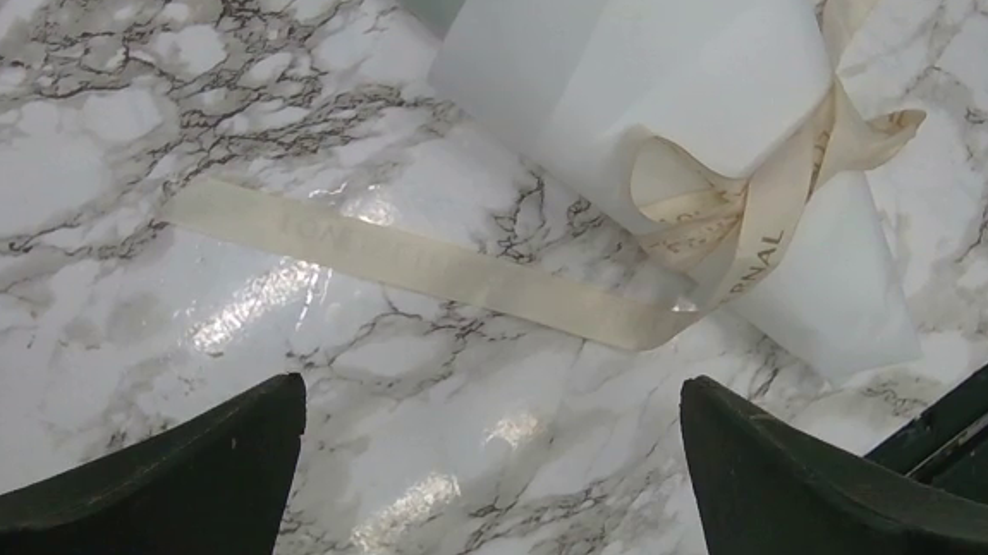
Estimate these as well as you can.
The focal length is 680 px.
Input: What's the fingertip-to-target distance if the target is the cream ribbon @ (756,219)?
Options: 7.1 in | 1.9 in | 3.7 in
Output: 7.1 in
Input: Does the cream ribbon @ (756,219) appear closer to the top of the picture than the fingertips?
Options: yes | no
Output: yes
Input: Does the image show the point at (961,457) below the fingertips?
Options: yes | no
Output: yes
